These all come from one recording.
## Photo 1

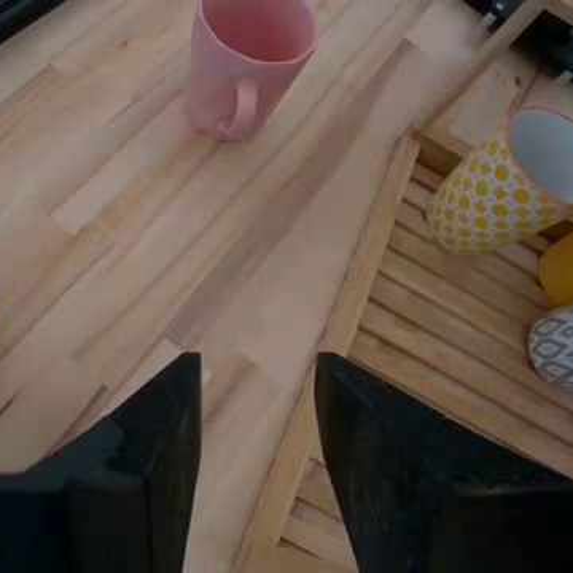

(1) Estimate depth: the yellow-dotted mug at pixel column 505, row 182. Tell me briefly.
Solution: Its depth is about 359 mm.
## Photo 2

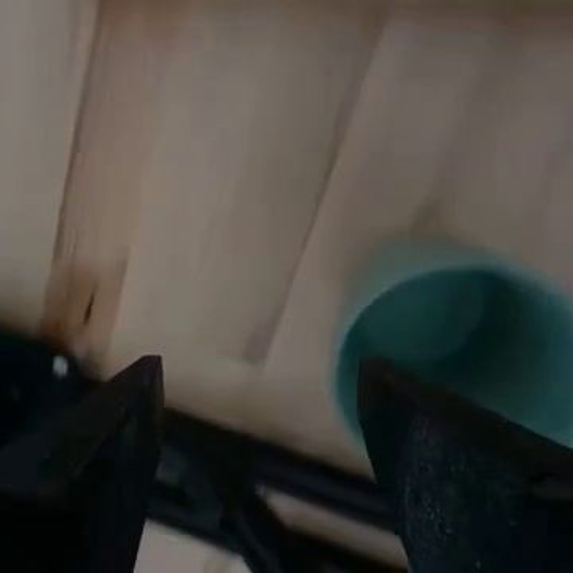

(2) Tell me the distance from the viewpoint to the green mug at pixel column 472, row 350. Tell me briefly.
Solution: The green mug at pixel column 472, row 350 sits about 275 mm away.
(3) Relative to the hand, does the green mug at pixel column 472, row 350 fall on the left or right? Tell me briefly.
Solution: The answer is right.
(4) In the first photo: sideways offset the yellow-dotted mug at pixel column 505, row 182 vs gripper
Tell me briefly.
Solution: I'd say 189 mm to the right.
